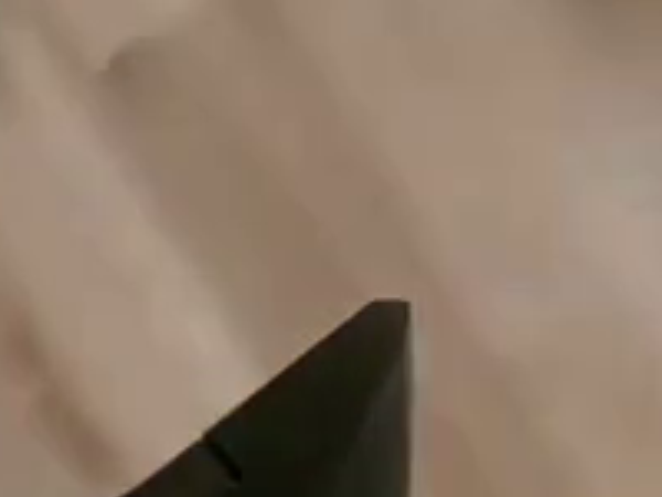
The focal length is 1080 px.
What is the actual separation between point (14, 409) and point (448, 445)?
4.35 inches

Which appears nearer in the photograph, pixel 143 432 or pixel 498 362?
pixel 498 362

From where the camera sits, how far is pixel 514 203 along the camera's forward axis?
23.5 cm

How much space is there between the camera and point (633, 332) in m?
0.237

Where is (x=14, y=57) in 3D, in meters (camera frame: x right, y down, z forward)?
(-0.071, -0.044, 0.254)

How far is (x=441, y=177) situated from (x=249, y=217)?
0.152 feet

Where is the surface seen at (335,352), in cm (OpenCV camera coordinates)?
(0.1, 0.9, 9.3)

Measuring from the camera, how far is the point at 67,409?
11.11 inches

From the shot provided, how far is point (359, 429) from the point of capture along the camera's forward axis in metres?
0.078

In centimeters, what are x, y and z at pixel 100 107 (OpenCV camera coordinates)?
(-5.2, -3.3, 25.3)

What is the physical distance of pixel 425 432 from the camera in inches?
10.19

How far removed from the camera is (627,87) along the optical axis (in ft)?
0.720

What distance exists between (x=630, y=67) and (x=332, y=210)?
74mm

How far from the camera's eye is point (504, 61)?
0.737ft

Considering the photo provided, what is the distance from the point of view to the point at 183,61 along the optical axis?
24.4 centimetres

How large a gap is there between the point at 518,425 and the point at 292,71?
9.7 centimetres

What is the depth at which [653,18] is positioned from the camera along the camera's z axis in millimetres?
213

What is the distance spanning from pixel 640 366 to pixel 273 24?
11.2cm

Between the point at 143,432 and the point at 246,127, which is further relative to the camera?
the point at 143,432

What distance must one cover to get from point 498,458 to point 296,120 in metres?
0.093

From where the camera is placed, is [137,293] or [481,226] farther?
[137,293]
